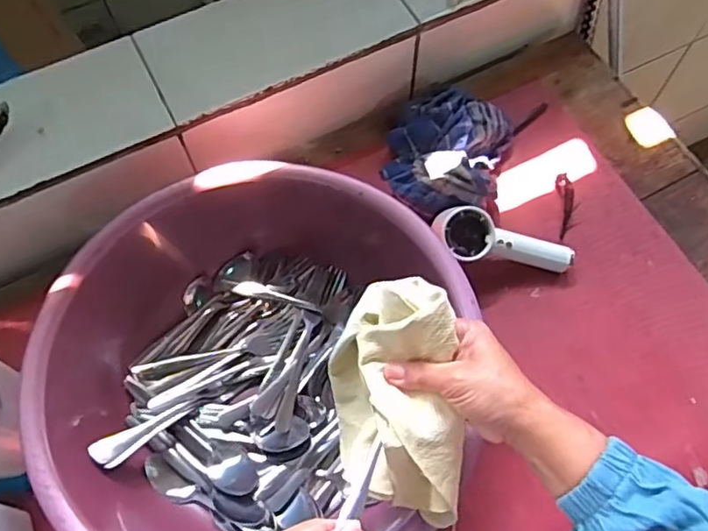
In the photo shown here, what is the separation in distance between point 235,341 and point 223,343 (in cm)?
1.3

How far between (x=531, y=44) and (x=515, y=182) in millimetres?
238

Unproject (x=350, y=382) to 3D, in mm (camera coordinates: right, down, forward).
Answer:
(-3, 92, 472)

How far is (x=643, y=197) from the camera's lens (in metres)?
0.73

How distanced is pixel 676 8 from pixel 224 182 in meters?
0.83

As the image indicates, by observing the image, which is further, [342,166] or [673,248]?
[342,166]

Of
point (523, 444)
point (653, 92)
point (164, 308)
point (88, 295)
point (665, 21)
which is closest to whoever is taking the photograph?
point (523, 444)

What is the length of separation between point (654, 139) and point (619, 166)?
0.193 feet

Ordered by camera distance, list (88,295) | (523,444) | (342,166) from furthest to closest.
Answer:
1. (342,166)
2. (88,295)
3. (523,444)

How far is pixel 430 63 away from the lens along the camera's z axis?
78.5cm

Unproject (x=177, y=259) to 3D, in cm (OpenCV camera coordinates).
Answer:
(-19.3, -0.6, 65.6)

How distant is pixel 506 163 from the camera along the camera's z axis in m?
0.76

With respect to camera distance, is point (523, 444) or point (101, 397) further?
point (101, 397)

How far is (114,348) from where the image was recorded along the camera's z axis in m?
0.60

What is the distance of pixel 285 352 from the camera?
0.63m

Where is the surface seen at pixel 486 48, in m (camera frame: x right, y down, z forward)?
(0.180, -0.295, 0.834)

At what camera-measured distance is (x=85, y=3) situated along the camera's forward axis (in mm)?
1516

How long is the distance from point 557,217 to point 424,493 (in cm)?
39.6

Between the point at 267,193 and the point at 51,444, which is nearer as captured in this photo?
the point at 51,444

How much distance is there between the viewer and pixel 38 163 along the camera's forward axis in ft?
2.08

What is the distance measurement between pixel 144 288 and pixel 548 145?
1.674ft

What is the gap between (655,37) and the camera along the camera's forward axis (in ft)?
3.42

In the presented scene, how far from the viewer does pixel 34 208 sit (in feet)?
2.16
